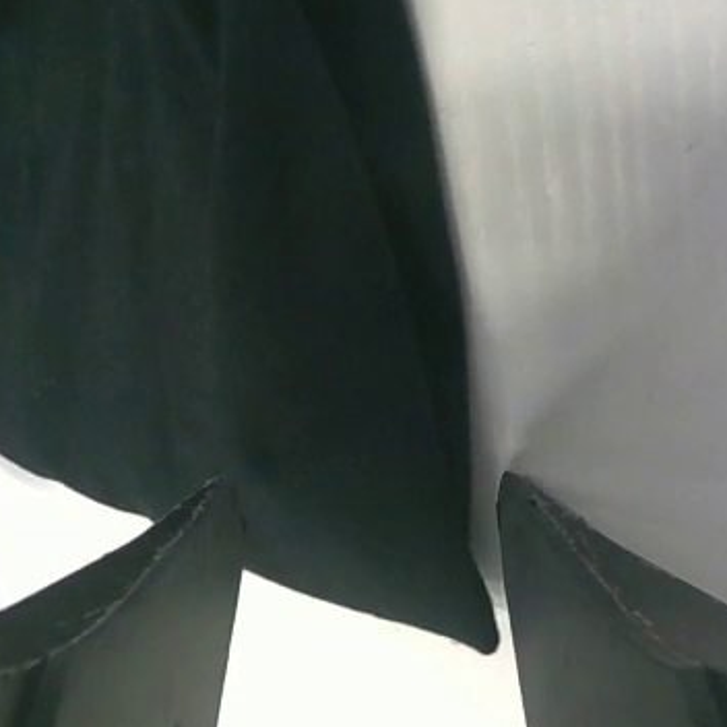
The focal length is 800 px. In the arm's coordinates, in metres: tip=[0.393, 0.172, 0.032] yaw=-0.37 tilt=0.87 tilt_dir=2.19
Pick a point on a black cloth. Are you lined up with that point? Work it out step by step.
Black cloth: pixel (155, 155)
Spot straight below the gripper: (435, 455)
Error right in the picture ≈ -0.091 m
Error up in the picture ≈ 0.048 m
Picture right, in the arm's axes = (cos(yaw), sin(yaw)) = (cos(-0.37), sin(-0.37)) = (0.932, -0.362)
Picture up, in the arm's axes = (-sin(yaw), cos(yaw)) = (0.362, 0.932)
Move = error right * picture right + error up * picture up = -0.091 * (0.932, -0.362) + 0.048 * (0.362, 0.932) = (-0.067, 0.078) m
New position = tip + move = (0.393, 0.172) + (-0.067, 0.078) = (0.326, 0.250) m
Length of the move = sqrt((-0.067)^2 + 0.078^2) = 0.103 m
Lined up (within 0.02 m)? 0.103 >= 0.02, so no
